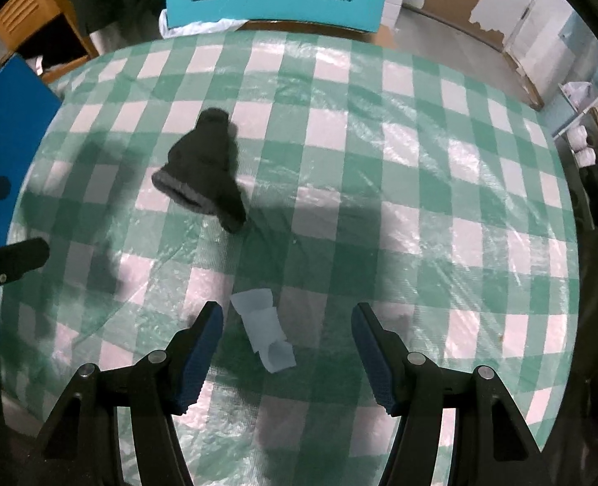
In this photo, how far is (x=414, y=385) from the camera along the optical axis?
0.065 meters

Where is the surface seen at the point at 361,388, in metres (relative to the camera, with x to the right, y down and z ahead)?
(0.041, 0.091, 0.139)

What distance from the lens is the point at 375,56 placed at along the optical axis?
0.181m

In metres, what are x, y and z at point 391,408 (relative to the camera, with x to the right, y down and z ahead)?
(0.029, 0.051, 0.063)

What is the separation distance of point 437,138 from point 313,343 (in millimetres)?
185

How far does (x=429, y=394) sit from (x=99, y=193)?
0.793 ft

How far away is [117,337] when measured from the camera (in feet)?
0.448

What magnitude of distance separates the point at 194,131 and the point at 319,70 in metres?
0.121

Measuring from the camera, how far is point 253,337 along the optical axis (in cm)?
13.9

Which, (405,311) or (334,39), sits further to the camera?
(334,39)

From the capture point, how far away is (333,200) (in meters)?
0.171

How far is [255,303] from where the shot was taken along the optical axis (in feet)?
0.479

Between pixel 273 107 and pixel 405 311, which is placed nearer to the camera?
pixel 405 311

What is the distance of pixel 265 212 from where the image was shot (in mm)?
167

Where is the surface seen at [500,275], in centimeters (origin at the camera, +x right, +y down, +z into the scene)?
(16.2, 2.6, 15.6)

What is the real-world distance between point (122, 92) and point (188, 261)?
0.195 meters

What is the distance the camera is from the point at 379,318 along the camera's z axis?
0.504 ft

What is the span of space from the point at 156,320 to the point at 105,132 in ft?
0.583

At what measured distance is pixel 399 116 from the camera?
182 millimetres

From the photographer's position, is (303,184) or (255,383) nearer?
(255,383)

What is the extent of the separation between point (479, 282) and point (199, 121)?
234 millimetres
